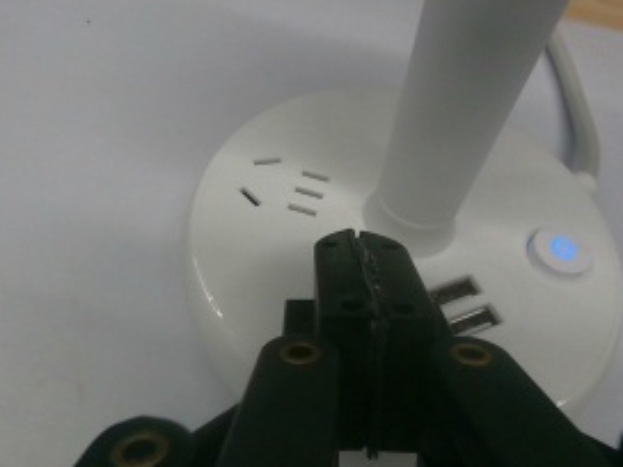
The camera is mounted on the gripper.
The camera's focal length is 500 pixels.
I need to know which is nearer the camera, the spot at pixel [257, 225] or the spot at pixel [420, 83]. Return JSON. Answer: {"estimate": "spot at pixel [420, 83]"}
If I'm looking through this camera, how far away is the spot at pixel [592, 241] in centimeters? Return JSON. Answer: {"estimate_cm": 13.4}
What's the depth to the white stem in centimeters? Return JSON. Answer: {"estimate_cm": 8.2}
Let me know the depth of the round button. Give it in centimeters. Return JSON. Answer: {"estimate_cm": 12.9}
